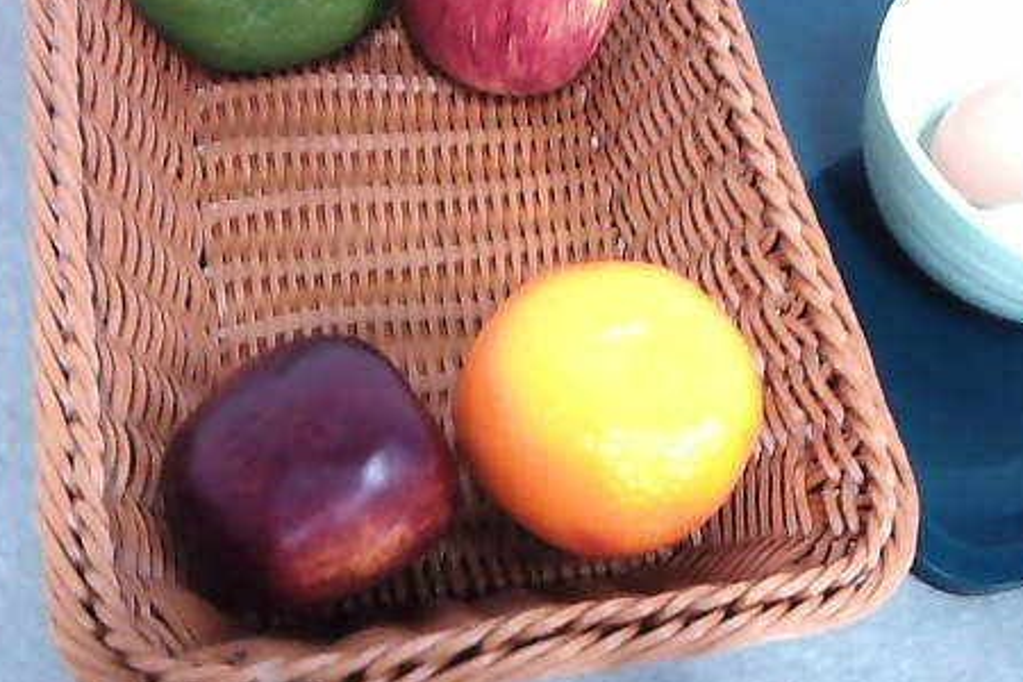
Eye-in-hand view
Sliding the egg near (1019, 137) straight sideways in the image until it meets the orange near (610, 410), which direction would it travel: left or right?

left

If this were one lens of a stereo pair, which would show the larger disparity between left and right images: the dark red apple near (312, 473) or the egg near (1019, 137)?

the dark red apple

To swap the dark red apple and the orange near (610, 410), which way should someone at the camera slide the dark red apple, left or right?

right

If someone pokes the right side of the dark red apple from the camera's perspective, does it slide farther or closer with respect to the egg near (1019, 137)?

farther

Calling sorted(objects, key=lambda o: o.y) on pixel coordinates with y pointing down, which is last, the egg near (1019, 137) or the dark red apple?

the dark red apple

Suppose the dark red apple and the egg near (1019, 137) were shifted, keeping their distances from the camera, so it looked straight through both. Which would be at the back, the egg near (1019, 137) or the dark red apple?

the egg

